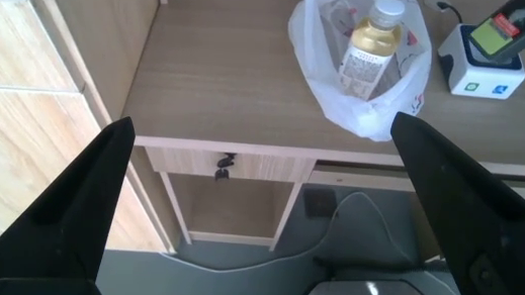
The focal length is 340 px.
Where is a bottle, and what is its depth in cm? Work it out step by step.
Pixel: (375, 38)
Endpoints: (351, 36), (392, 57)
Size in pixels = √((392 − 351)² + (57 − 36)²) = 46 px
Actual size ≈ 5.9 cm
Depth = focal length × actual size ÷ size in pixels = 340 × 5.9 ÷ 46 = 43.6 cm
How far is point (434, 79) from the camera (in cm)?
58.2
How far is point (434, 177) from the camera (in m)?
0.103
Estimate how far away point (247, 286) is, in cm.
105.5
